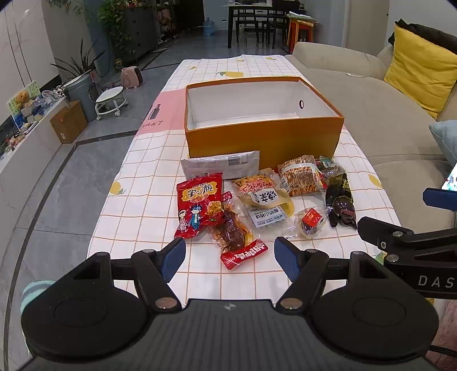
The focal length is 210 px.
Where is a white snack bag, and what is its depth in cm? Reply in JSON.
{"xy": [237, 165], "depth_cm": 36.5}
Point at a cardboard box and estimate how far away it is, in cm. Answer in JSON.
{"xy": [242, 126], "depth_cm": 32.5}
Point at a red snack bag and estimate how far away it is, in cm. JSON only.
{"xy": [199, 195], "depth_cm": 34.2}
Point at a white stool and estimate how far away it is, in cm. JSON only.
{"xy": [114, 93], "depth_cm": 135.9}
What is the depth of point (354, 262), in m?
0.079
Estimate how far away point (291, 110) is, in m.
0.538
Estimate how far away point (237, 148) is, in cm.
35.6
